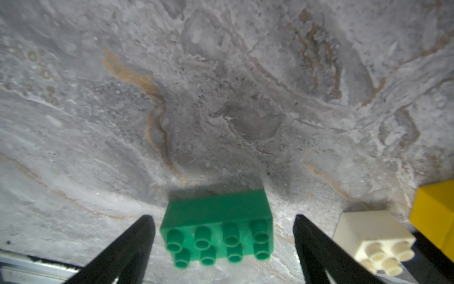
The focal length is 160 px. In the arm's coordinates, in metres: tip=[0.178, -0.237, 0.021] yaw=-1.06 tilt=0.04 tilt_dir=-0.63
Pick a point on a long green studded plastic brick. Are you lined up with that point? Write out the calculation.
Long green studded plastic brick: pixel (216, 207)
Going straight down, the gripper lands at: (224, 224)
Error right in the image ≈ -0.005 m
Error up in the image ≈ 0.008 m
Image right, in the arm's axes = (cos(yaw), sin(yaw)) = (cos(-1.06), sin(-1.06)) = (0.489, -0.872)
Image up, in the arm's axes = (-sin(yaw), cos(yaw)) = (0.872, 0.489)
Move = error right * image right + error up * image up = -0.005 * (0.489, -0.872) + 0.008 * (0.872, 0.489) = (0.005, 0.008) m
Target = tip + move = (0.178, -0.237) + (0.005, 0.008) = (0.183, -0.229) m
Length of the move = sqrt(0.005^2 + 0.008^2) = 0.009 m
Lined up (within 0.02 m)? 0.009 < 0.02, so yes
